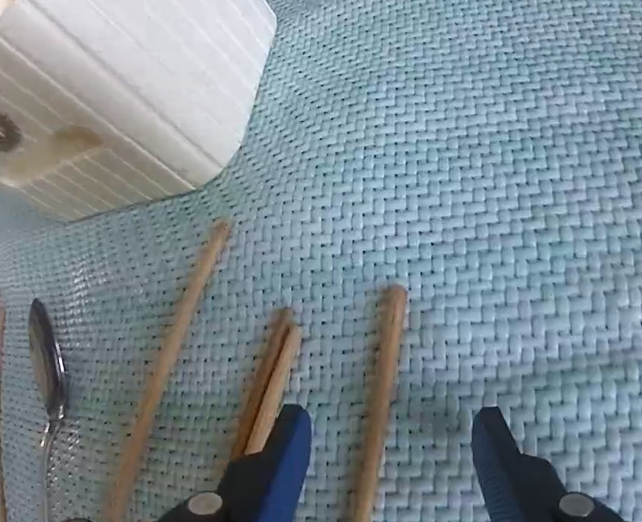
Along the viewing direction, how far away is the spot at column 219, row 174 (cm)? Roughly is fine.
Roughly 21 cm.
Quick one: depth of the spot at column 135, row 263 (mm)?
210 mm or so.
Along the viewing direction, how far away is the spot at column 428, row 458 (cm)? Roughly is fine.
The camera is 12 cm from the spot at column 428, row 458.
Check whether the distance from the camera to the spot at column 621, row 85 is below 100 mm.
Nope
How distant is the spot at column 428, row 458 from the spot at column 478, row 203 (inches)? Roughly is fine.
Around 3 in, point to point.
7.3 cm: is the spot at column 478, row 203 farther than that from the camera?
Yep
